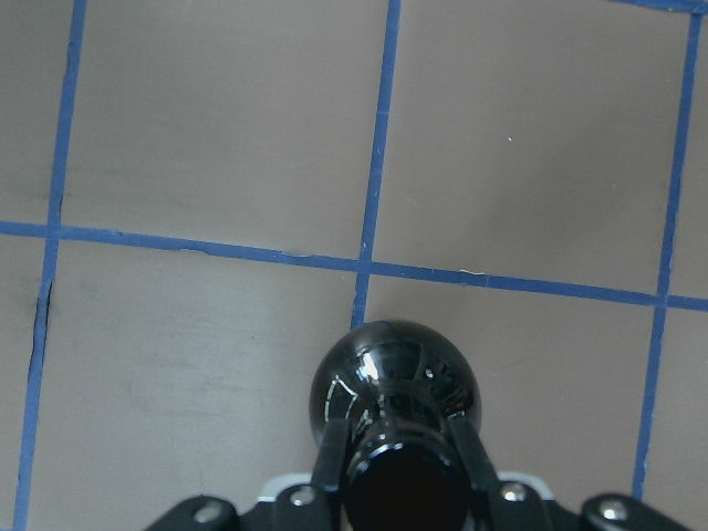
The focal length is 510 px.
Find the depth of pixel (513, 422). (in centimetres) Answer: It's about 40.9 cm away.
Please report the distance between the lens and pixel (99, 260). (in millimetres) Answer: Roughly 395 mm.
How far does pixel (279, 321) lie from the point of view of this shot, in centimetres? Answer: Somewhere near 40.1 cm.
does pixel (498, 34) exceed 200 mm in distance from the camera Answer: Yes.
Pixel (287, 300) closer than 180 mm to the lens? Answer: No.
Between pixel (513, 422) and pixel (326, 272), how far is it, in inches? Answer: Straight line: 7.5 in.
